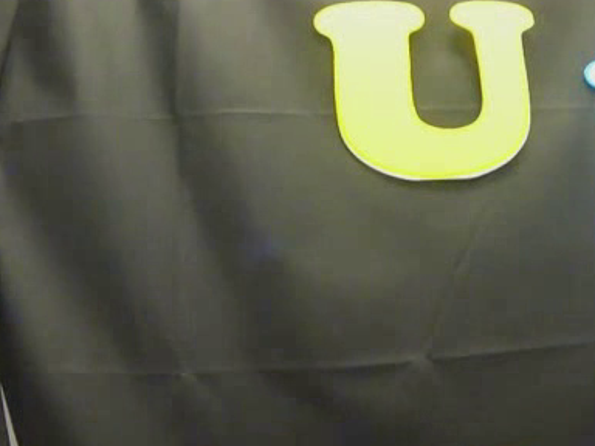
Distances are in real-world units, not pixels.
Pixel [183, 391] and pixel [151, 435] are 9 cm apart.
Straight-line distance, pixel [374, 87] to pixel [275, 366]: 46 cm.
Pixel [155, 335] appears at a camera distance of 63 cm.
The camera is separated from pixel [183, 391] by 63 cm.
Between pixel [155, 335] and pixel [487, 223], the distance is 48 cm.
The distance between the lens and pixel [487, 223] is 66 cm.
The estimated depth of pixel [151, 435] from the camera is 61 cm.
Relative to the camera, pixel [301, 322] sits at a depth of 65 cm.
